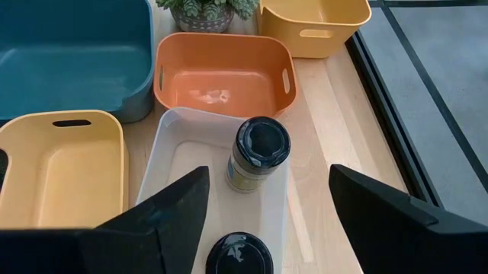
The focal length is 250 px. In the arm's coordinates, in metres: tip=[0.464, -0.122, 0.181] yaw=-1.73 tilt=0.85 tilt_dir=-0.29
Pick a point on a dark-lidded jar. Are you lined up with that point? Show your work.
Dark-lidded jar: at (259, 153)
Spot straight below the gripper: (231, 228)
Gap right in the image ≈ 0.011 m
Gap up in the image ≈ 0.042 m
Image right, in the arm's axes = (cos(yaw), sin(yaw)) = (cos(-1.73), sin(-1.73)) = (-0.159, -0.987)
Image up, in the arm's axes = (-sin(yaw), cos(yaw)) = (0.987, -0.159)
Move = gap right · image right + gap up · image up = 0.011 · (-0.159, -0.987) + 0.042 · (0.987, -0.159) = (0.040, -0.018) m
Target = tip + move = (0.464, -0.122) + (0.040, -0.018) = (0.504, -0.140) m
Length of the move = √(0.040² + (-0.018)²) = 0.044 m
Lined up (within 0.02 m)? 0.044 ≥ 0.02, so no
